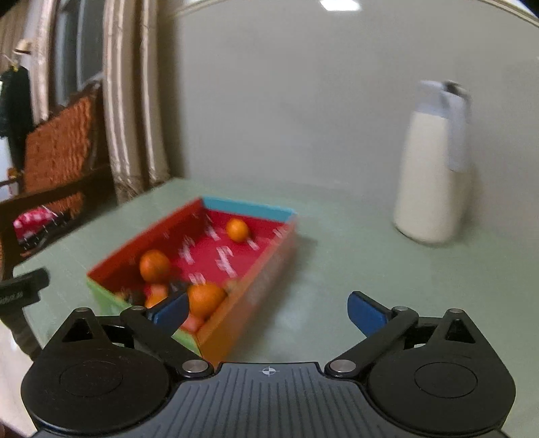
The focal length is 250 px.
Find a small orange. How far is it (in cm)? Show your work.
Position in the image: (236, 228)
Endpoints: (228, 221), (246, 239)
Span in the image = √((246 - 228)² + (239 - 221)²) = 25 px
True span ≈ 3.9 cm
Distance from the camera = focal length · true span / span in the image = 250 · 3.9 / 25 = 39.0 cm
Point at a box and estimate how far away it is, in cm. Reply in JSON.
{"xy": [191, 236], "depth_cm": 37.8}
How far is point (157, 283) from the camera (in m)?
0.275
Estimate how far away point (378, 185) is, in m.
0.494
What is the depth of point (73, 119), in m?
0.697
